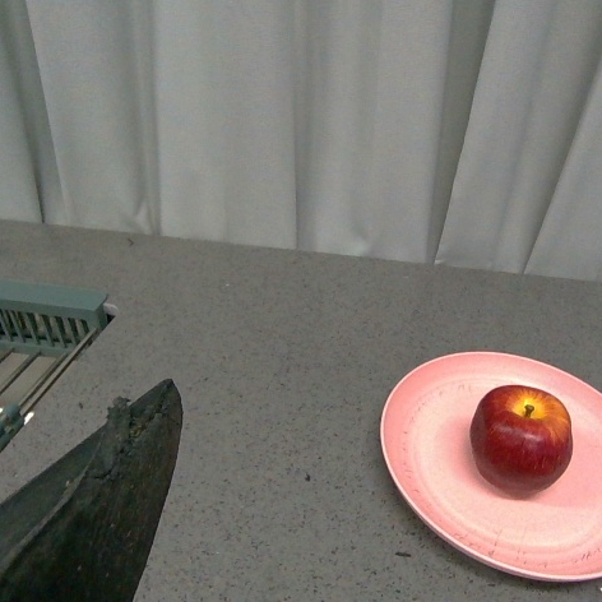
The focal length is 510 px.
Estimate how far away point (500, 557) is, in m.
0.36
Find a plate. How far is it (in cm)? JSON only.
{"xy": [569, 532], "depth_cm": 37.9}
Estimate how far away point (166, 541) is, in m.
0.36
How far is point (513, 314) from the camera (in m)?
0.63
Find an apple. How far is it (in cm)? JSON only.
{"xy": [522, 443], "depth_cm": 36.5}
